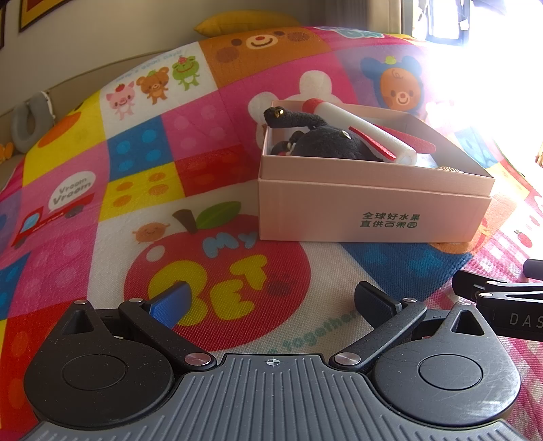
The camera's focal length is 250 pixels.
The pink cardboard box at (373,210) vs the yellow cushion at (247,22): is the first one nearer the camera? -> Yep
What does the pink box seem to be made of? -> It seems to be made of cardboard.
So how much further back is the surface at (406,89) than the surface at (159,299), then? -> 23.5 cm
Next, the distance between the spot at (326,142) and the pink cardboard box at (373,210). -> 6.1 cm
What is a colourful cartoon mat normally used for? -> Children playing on
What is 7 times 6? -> Seven times six is 42.
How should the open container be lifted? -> Hold it from both sides and keep it level so nothing spills out.
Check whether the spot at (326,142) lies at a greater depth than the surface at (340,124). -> Nope
